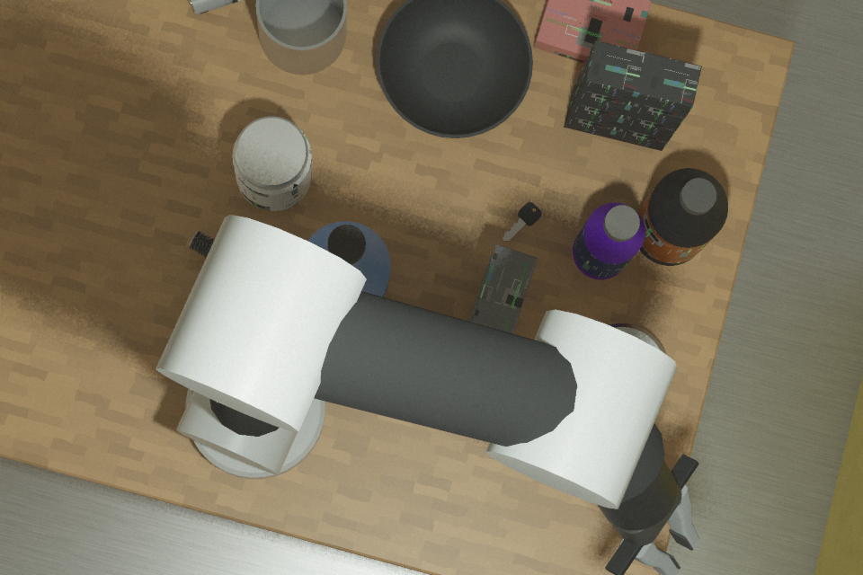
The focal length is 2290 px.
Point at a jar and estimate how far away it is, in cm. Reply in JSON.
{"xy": [272, 163], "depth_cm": 201.7}
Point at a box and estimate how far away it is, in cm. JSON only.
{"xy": [591, 23], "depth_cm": 213.2}
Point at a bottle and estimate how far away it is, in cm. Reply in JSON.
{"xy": [609, 241], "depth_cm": 199.2}
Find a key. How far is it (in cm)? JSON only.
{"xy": [524, 219], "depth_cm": 212.5}
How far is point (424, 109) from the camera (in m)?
2.131
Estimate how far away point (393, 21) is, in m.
2.108
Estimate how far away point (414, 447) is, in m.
2.093
